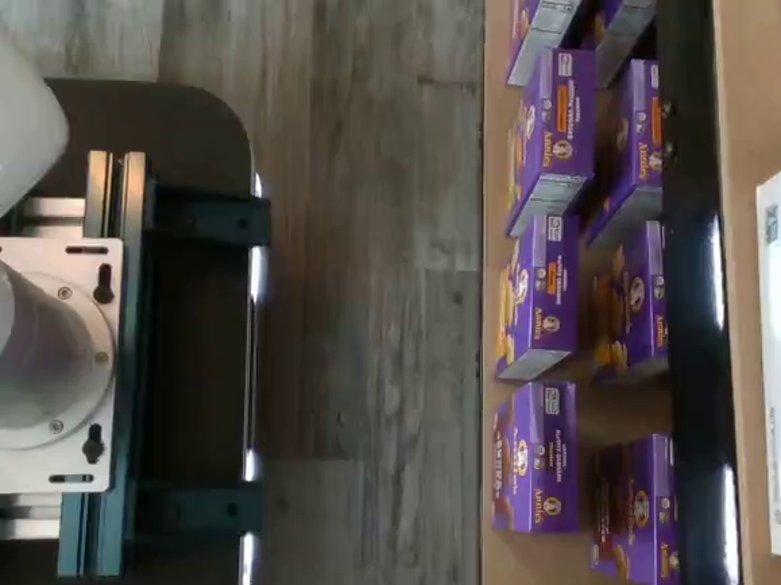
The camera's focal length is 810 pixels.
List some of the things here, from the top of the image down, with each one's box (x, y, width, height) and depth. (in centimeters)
purple snack box: [506, 49, 90, 188], 81.6 cm
purple snack box: [587, 59, 75, 189], 85.0 cm
purple snack box: [496, 216, 83, 165], 78.2 cm
purple snack box: [594, 221, 75, 162], 85.0 cm
purple snack box: [492, 381, 85, 153], 75.6 cm

